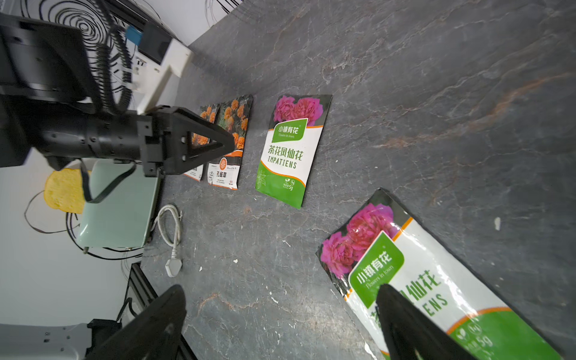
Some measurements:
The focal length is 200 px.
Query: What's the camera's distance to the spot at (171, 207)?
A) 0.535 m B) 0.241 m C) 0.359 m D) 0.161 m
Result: A) 0.535 m
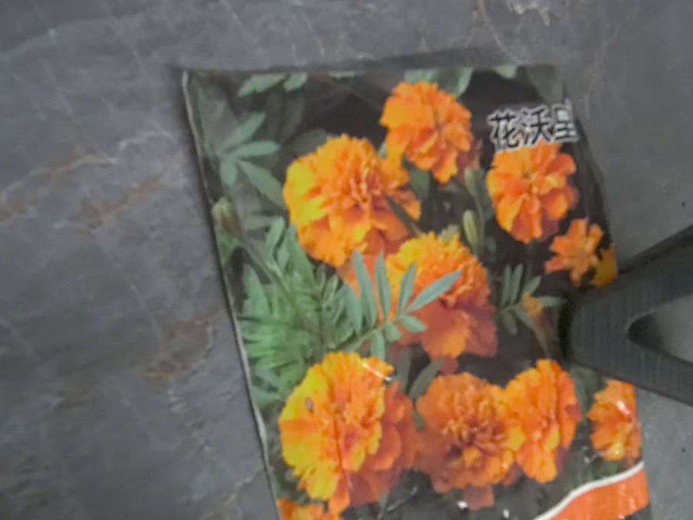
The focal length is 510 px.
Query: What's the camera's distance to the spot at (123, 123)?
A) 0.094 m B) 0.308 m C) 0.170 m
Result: A) 0.094 m
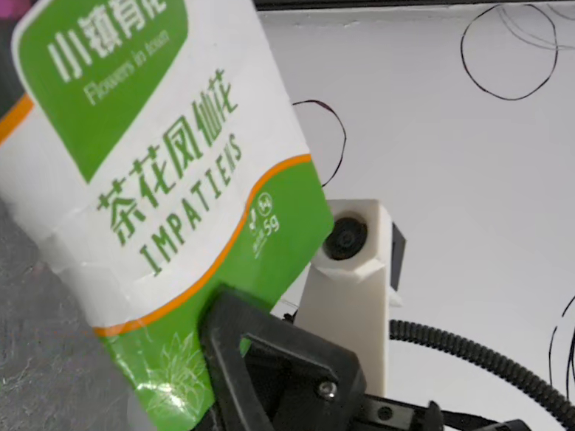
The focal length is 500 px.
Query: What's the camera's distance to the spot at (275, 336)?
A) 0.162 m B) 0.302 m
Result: A) 0.162 m
